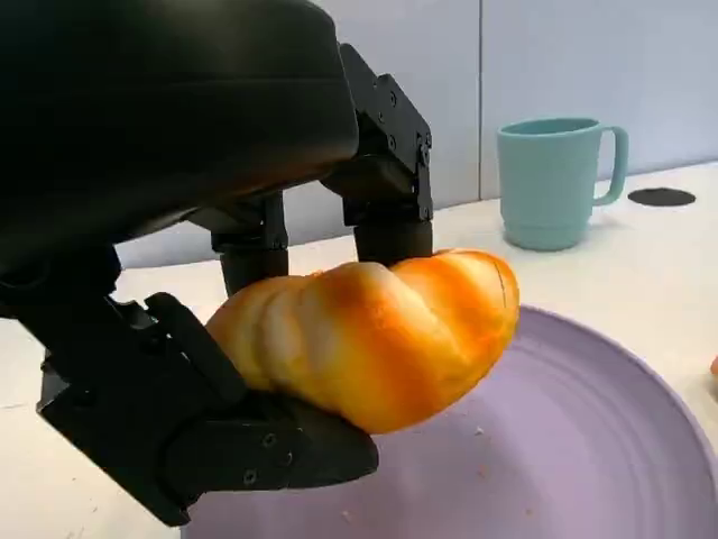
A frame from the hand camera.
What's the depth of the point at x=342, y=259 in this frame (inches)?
16.0
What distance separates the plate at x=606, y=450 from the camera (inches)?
7.2
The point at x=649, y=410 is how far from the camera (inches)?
7.2
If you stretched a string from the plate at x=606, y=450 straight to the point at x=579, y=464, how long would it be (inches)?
0.5
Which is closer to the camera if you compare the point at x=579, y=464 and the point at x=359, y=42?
point at x=579, y=464
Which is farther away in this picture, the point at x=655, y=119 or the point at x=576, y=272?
point at x=655, y=119
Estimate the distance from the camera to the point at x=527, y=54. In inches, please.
17.4
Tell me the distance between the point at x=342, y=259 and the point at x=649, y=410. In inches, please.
10.8
